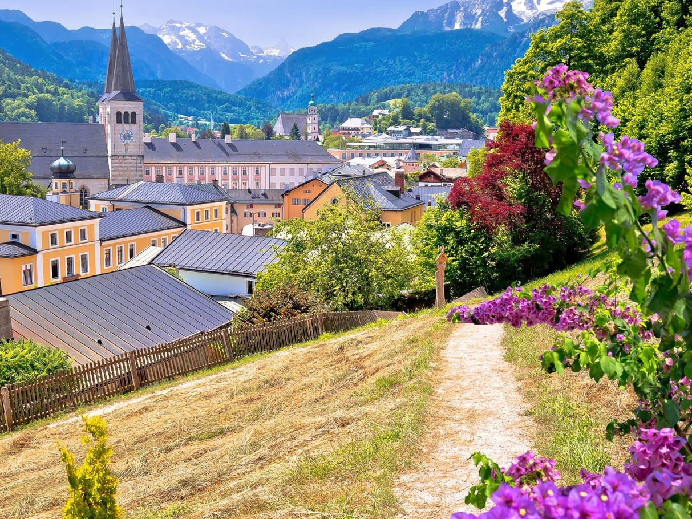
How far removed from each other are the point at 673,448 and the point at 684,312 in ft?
2.16

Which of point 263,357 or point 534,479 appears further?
point 263,357

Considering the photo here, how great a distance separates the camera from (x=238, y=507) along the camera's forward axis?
285 inches

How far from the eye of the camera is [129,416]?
14609 mm

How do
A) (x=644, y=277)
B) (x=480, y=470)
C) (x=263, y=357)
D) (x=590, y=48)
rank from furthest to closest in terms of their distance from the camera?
(x=590, y=48) > (x=263, y=357) > (x=480, y=470) > (x=644, y=277)

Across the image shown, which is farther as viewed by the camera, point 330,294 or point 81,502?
point 330,294

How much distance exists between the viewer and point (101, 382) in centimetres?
1803

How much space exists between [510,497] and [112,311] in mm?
25025

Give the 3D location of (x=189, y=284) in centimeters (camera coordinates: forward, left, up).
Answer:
(3763, 846, -134)

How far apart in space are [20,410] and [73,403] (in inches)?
54.6

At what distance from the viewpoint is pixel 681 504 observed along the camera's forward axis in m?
2.21

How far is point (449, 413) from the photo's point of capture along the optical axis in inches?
384

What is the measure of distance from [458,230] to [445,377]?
1665 centimetres

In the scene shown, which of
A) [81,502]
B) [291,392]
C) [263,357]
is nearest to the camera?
[81,502]

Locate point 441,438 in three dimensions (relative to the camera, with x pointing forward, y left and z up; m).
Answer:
(8.65, -1.14, -2.17)

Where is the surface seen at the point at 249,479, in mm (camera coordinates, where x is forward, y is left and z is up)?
(8189, 1131, -2568)

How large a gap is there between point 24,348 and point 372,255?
14811 mm

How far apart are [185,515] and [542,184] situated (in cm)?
2191

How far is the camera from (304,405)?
39.1ft

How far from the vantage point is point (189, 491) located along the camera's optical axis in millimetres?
8453

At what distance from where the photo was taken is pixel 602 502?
1935 millimetres

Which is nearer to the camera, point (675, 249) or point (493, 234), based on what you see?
point (675, 249)

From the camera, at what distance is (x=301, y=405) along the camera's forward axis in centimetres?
1195
